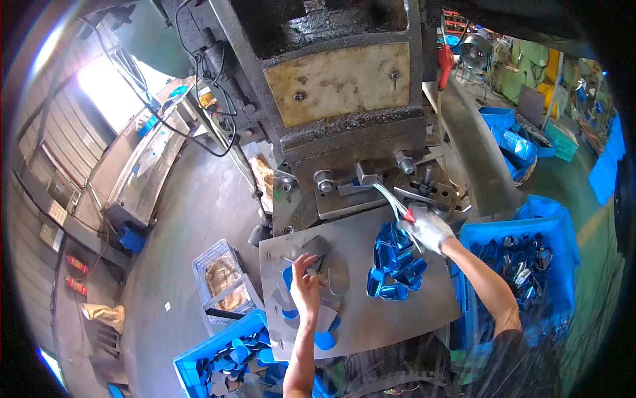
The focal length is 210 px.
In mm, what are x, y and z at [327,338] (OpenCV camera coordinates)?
(16, 304, 399)

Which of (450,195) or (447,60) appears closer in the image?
(447,60)

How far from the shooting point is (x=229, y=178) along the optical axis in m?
2.175

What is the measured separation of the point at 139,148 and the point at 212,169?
1501 mm

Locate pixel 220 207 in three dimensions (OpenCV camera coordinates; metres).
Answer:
(-1.028, 0.014, 1.917)

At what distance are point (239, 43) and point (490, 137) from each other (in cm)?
171.4

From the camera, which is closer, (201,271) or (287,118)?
(287,118)

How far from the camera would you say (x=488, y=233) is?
0.439 metres

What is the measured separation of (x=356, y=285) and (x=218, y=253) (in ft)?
4.728

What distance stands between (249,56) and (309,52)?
75 millimetres

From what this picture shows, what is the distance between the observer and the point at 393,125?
297mm

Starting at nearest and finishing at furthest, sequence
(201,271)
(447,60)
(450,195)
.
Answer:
(447,60) < (450,195) < (201,271)

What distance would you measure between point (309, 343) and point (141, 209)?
2764 mm

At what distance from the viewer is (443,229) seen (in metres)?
0.321

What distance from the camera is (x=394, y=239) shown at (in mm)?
448

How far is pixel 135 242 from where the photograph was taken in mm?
1891

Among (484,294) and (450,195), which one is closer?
(484,294)

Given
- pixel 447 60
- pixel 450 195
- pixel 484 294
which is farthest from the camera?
pixel 450 195

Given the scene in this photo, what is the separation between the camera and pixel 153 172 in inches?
84.52

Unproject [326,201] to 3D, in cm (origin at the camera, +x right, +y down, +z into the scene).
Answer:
(1.5, -1.4, 56.6)

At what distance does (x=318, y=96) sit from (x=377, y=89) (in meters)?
0.086

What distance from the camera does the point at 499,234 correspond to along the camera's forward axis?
1.389 feet

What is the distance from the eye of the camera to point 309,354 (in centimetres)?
32.9
